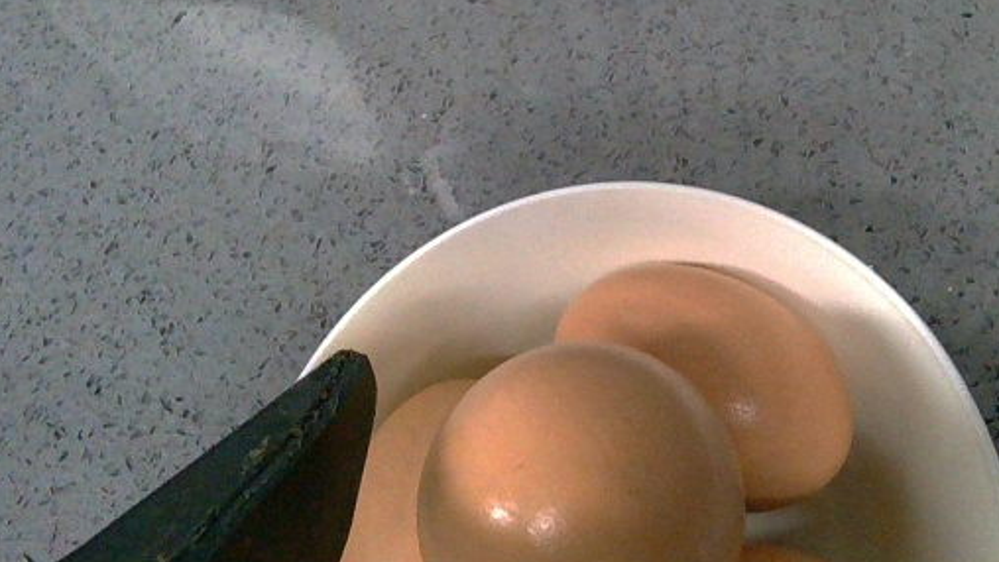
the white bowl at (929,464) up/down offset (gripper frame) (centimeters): down by 2.6
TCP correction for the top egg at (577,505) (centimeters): left by 1.2, down by 0.1
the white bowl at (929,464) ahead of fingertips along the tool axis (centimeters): 0.8
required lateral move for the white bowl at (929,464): right
